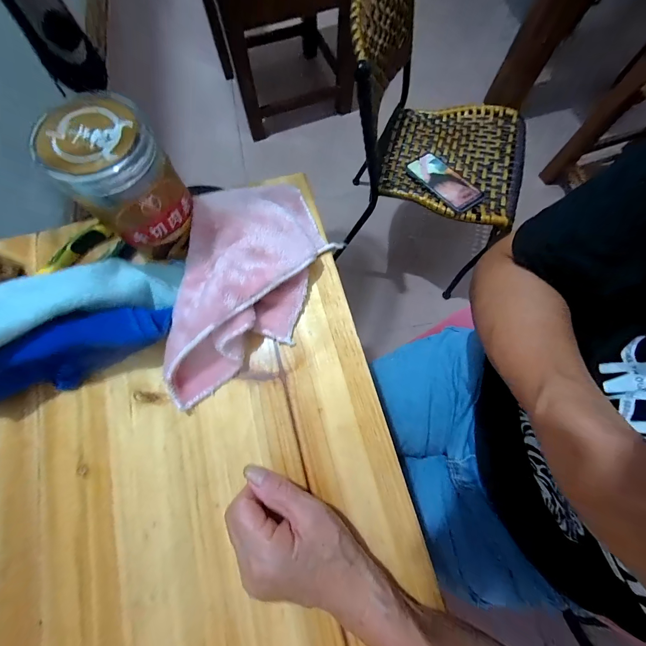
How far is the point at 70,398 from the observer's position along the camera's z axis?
29.7 centimetres

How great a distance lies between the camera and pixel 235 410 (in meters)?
0.291

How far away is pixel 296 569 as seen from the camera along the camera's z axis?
0.204 m

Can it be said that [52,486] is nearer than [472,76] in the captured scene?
Yes

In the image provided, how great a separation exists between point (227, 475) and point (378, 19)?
27.68 inches

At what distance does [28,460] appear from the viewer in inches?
11.15

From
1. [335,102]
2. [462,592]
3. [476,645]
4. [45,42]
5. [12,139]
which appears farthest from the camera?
[335,102]

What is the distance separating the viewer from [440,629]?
0.213 meters

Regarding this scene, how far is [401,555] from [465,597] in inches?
7.61

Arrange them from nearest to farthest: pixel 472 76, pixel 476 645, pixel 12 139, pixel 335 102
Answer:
pixel 476 645
pixel 12 139
pixel 335 102
pixel 472 76

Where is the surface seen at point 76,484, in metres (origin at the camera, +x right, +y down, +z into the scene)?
(-0.227, 0.149, 0.275)

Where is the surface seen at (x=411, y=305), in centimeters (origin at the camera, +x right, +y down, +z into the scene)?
(26.9, -5.4, 91.1)

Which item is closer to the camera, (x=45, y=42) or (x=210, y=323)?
(x=210, y=323)

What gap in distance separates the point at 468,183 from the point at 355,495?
25.81 inches

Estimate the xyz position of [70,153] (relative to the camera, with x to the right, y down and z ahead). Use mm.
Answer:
(-185, -124, 219)

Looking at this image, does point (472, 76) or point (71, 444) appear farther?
point (472, 76)

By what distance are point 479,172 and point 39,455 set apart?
33.45 inches

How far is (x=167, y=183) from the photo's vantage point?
26.9 cm

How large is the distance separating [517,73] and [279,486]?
1.752 meters

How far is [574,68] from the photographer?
1250mm

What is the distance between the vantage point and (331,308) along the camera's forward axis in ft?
1.049

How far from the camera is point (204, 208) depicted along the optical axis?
1.017 feet

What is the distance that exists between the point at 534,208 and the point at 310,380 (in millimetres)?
1267
